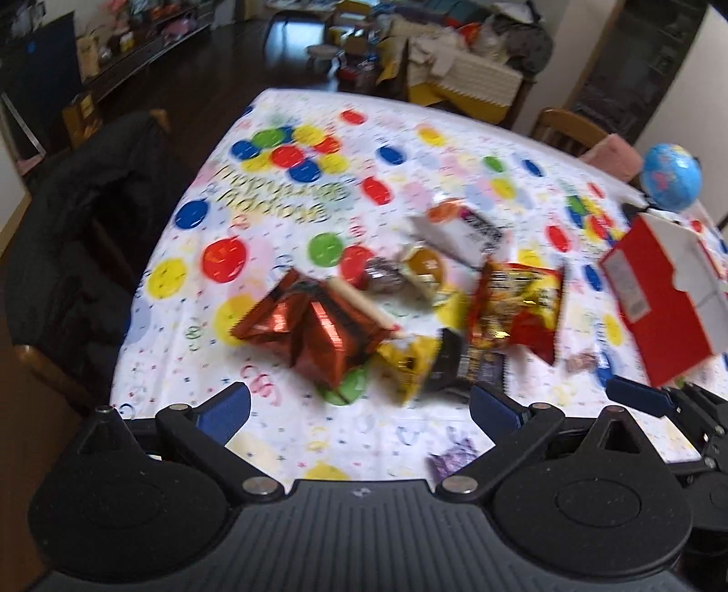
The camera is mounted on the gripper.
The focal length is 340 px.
<question>please estimate depth for the dark coat near (86,218)
Report lengths in centimetres.</question>
<answer>32.4 centimetres.</answer>
<question>What's the depth of point (270,581) in this frame in centimetres?</question>
<answer>3.6 centimetres.</answer>
<question>What distance separates point (418,195) from the camera in centimetres?</question>
<answer>39.2 centimetres.</answer>
